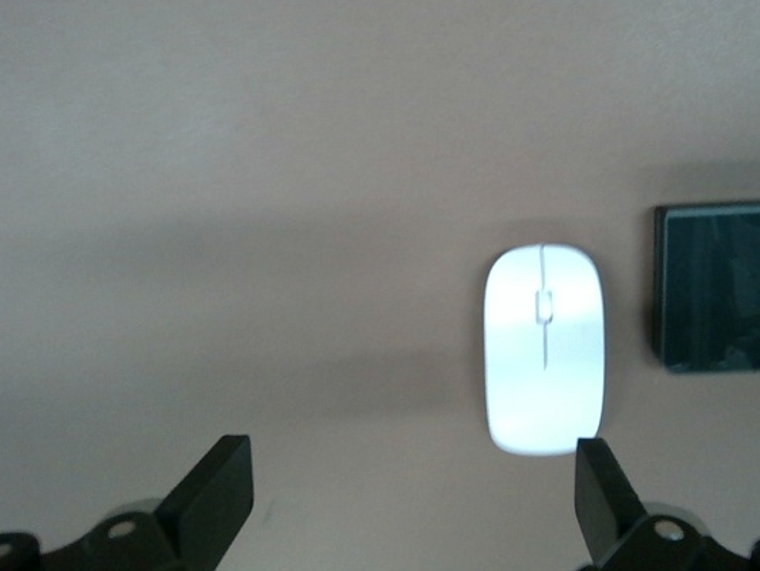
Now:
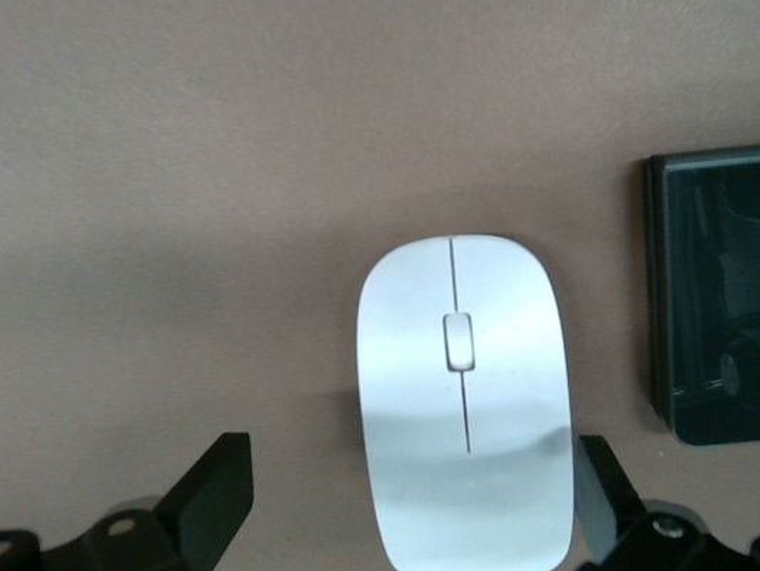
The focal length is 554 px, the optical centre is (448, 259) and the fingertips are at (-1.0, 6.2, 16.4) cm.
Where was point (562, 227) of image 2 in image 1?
[605, 241]
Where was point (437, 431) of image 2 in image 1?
[528, 355]
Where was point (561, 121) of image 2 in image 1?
[607, 181]
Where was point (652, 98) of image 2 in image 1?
[660, 170]
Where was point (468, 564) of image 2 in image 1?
[540, 435]
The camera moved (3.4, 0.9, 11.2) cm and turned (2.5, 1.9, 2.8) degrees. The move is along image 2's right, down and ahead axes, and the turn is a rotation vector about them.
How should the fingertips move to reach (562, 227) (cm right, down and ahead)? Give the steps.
In image 1: (605, 241)
Lens distortion: small
Without the rotation = (605, 241) rotated by (-2.5, -1.9, -2.8) degrees = (585, 258)
Parallax in y = 258 - 227 = 31 px
Pixels from centre = 258 - 259 = -1 px
Depth = (focal length · move down - pixels from centre · move ahead) / parallax = (554 · 0.9 - (-1) · 11.2) / 31 = (498.6 - (-11.2)) / 31 = 509.8 / 31 = 16.4 cm
Right of the camera = (x - centre x) · depth / focal length = (562 - 448) · 16.4 / 554 = 3.4 cm
Down from the camera = (y - centre y) · depth / focal length = (227 - 259) · 16.4 / 554 = -0.9 cm
Offset = (right, down, depth) - fingertips = (3.4, -0.9, 16.4) - (-1.0, 6.2, 16.4) = (4.4, -7.1, 0.0) cm
Is that point where the fingertips would close? no
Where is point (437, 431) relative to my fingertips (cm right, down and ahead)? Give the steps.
In image 1: (528, 355)
Lens distortion: small
Without the rotation = (528, 355) rotated by (-2.5, -1.9, -2.8) degrees = (515, 376)
Parallax in x = 515 - 437 = 78 px
Pixels from centre = 515 - 448 = 67 px
Depth = (focal length · move right - pixels from centre · move ahead) / parallax = (554 · 3.4 - 67 · 11.2) / 78 = (1883.6 - 750.4) / 78 = 1133.2 / 78 = 14.5 cm
Right of the camera = (x - centre x) · depth / focal length = (437 - 448) · 14.5 / 554 = -0.3 cm
Down from the camera = (y - centre y) · depth / focal length = (431 - 259) · 14.5 / 554 = 4.5 cm
Offset = (right, down, depth) - fingertips = (-0.3, 4.5, 14.5) - (-1.0, 6.2, 16.4) = (0.7, -1.7, -1.9) cm
Is that point where the fingertips would close? no
